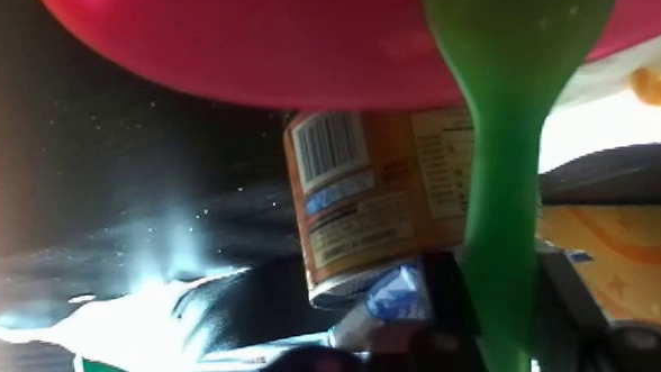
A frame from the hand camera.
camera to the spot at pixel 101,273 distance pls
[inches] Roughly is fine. 18 inches
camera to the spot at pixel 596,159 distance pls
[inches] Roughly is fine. 16 inches
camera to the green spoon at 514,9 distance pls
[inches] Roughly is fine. 6 inches
